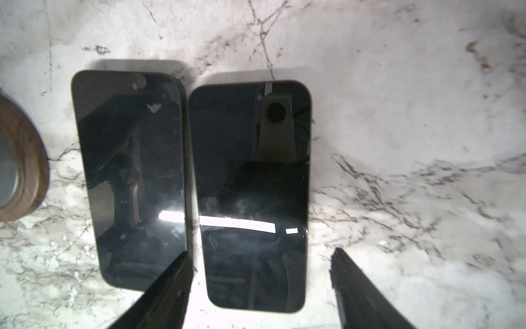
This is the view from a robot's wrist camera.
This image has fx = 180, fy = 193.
To drag a cursor across this photo from the marble to the phone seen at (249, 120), which way would you move the mouse, left or right? Answer: left
If I drag the marble straight toward the phone, which way does it move in the image, right or left? Answer: left
